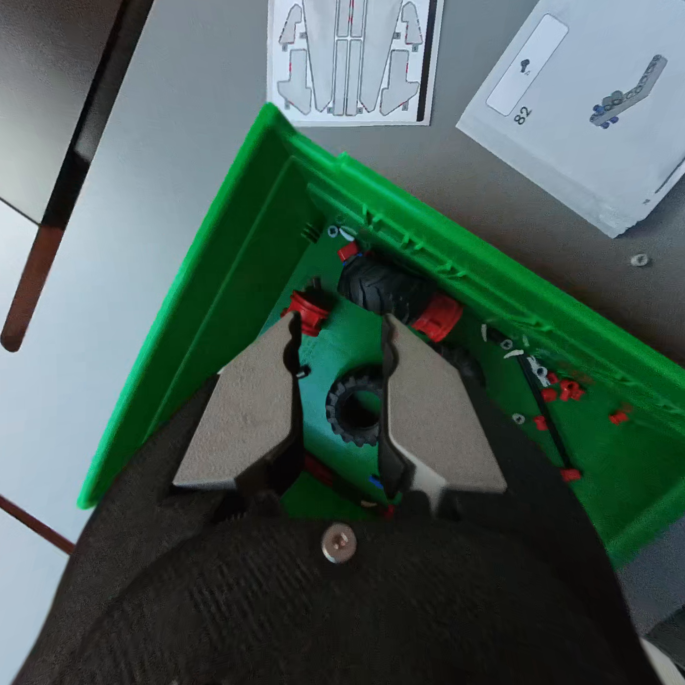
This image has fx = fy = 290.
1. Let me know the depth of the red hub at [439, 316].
18.2 cm
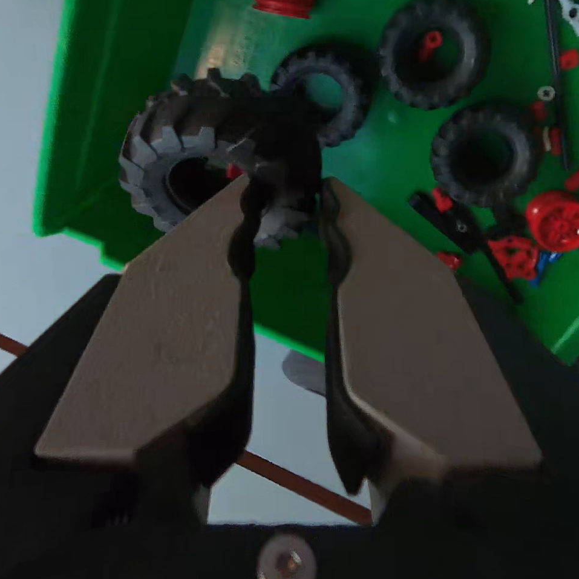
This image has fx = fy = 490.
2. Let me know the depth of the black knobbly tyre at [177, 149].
12.7 cm
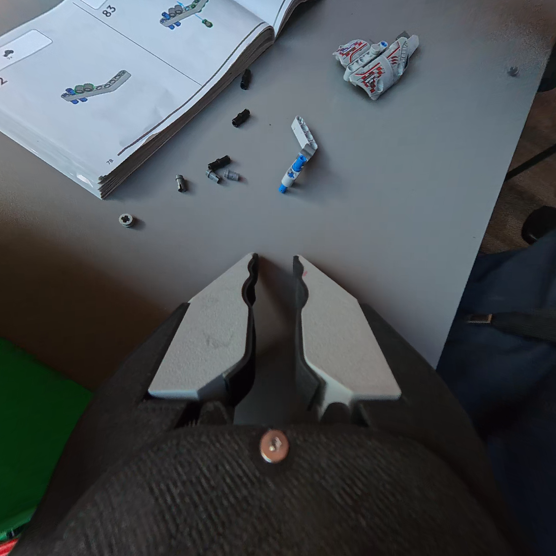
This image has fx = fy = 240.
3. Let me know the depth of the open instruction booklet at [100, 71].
16.4 cm
